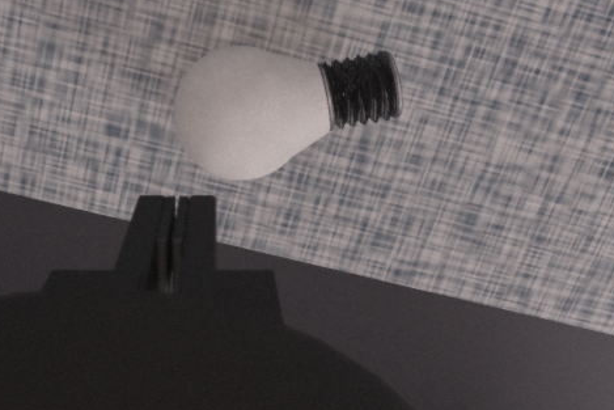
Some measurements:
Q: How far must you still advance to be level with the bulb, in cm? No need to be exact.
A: 4
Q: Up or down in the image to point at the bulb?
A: up
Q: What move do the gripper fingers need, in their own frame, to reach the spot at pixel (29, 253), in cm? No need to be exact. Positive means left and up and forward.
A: [+7, -6, +9]
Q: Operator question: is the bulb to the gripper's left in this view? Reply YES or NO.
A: NO
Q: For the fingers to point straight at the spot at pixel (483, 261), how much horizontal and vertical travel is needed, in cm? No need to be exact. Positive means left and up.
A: [-13, -6]
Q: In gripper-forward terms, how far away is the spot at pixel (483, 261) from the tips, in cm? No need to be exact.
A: 9
